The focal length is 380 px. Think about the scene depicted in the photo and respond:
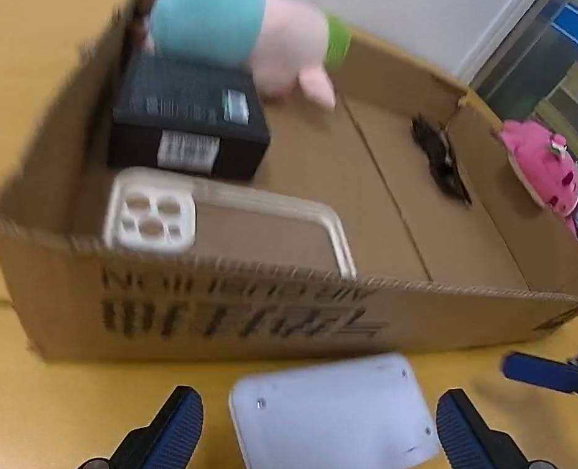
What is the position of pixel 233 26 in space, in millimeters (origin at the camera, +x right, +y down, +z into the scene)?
(-48, -173, 281)

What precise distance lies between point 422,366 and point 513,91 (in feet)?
3.481

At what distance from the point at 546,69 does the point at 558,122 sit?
17.1 centimetres

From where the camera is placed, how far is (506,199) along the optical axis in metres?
0.404

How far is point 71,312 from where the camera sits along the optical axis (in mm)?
119

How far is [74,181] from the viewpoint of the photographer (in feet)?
0.622

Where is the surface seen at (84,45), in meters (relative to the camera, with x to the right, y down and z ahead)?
(-0.217, -0.207, 0.329)

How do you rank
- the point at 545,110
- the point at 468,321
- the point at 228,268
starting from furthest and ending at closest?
the point at 545,110, the point at 468,321, the point at 228,268

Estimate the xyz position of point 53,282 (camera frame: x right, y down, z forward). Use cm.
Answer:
(-7.5, 1.3, 10.4)

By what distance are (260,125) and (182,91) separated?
0.188 feet

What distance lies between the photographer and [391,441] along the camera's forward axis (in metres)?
0.162

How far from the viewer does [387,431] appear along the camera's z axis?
16.5 cm

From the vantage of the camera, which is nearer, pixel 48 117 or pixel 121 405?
pixel 48 117

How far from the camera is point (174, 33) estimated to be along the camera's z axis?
10.76 inches

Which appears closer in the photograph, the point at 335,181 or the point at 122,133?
the point at 122,133

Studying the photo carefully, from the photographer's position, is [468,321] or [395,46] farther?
[395,46]

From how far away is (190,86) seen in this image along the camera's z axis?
0.243 m

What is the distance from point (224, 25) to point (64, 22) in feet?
0.801

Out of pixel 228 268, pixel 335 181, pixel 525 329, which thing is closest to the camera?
pixel 228 268

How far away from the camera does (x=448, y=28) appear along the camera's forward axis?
0.885m

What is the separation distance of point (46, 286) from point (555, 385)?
263 mm

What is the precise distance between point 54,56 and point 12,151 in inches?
6.10

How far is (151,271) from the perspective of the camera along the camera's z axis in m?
0.107
